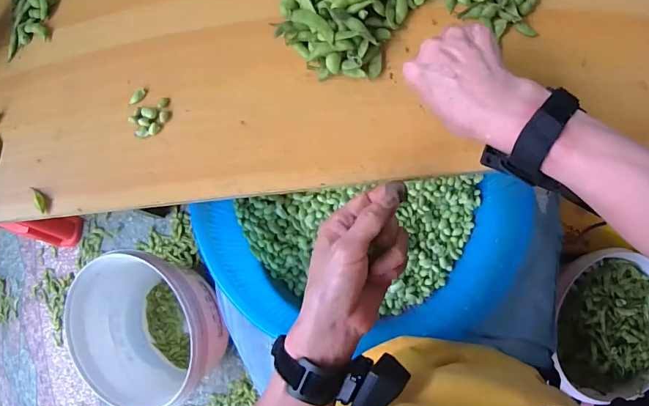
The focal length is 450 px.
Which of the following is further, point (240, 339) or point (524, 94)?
point (240, 339)

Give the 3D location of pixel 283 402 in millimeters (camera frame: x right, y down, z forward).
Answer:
(-40, 155, 332)

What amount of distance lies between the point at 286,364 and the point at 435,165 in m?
0.21

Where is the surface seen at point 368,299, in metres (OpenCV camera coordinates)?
(0.032, 0.073, 0.337)

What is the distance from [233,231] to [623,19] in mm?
551

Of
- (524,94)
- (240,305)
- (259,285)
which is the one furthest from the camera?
(259,285)

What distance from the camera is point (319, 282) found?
12.65 inches

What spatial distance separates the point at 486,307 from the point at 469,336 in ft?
0.14

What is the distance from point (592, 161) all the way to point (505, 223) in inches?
12.04

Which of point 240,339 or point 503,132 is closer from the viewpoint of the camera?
point 503,132

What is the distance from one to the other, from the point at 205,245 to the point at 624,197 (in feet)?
1.45

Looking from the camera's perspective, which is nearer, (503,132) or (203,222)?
(503,132)

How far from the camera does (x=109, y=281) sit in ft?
2.93

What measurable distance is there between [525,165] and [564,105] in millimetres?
51

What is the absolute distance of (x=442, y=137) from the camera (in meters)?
0.39

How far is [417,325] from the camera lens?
0.53 m

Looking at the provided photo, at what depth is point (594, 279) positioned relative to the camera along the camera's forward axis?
777 millimetres

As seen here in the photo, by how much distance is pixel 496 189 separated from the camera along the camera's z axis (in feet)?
1.92

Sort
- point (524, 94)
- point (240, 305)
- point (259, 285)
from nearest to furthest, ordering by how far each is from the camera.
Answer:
1. point (524, 94)
2. point (240, 305)
3. point (259, 285)

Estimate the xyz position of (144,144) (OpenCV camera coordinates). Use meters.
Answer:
(-0.178, -0.053, 0.411)

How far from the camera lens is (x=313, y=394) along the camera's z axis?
12.63 inches

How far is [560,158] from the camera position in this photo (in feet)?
0.85

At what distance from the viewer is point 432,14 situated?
407 mm
